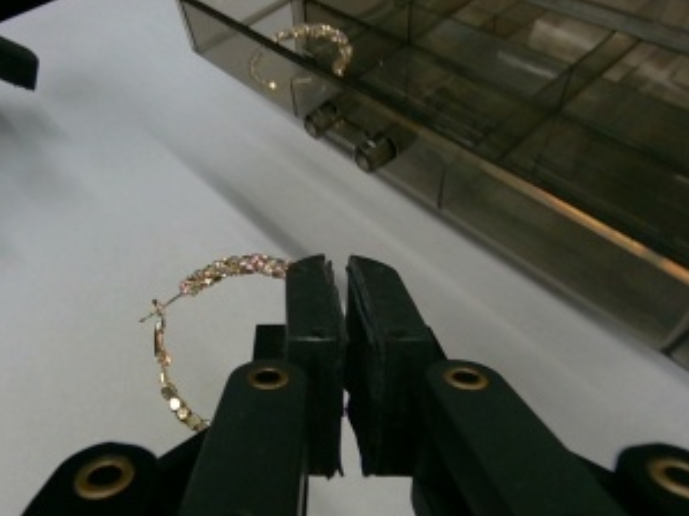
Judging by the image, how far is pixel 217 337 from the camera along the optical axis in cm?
21.8

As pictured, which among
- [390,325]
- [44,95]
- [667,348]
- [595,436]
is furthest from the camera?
[44,95]

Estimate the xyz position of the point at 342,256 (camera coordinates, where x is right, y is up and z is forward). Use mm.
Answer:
(-2, 0, 244)

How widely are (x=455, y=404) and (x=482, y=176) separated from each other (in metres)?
0.09

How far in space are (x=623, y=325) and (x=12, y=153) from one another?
1.117 ft

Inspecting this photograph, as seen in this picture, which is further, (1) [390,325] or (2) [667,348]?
(2) [667,348]

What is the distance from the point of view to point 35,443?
0.19m

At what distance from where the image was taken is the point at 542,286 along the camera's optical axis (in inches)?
9.11

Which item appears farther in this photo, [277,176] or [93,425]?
[277,176]

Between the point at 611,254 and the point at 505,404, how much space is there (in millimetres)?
76

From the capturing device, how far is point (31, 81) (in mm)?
294

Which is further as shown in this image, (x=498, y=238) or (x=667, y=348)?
(x=498, y=238)

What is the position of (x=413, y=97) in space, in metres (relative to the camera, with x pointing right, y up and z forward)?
(0.030, 0.072, 0.230)

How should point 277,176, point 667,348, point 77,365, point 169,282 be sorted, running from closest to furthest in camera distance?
point 667,348 → point 77,365 → point 169,282 → point 277,176

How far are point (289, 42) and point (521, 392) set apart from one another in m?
0.18

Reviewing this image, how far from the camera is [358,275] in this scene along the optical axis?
0.322 feet

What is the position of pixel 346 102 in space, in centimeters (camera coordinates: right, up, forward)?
(0.0, 5.0, 16.4)

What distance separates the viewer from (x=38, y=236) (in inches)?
10.17

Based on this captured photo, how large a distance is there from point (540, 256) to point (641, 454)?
0.09 metres

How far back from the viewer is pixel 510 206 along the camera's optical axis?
0.14 meters

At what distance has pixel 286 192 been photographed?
0.895ft

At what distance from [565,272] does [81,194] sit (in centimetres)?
25.4

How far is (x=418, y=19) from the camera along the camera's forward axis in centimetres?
22.8
